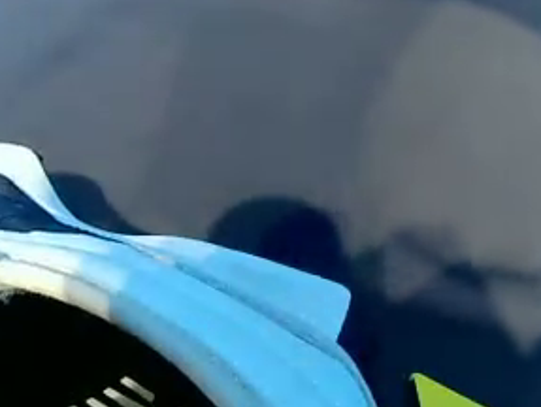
Query: How far off is the spot at x=517, y=387 from the spot at x=95, y=46 in m?
Result: 0.355
Query: Give me the depth of the spot at x=464, y=392. [m]
Result: 0.185
Query: What's the depth to the spot at x=95, y=46 in m?
Result: 0.252
Query: How far does the spot at x=298, y=153 lie from the point of view of this shot in m?
Result: 0.221
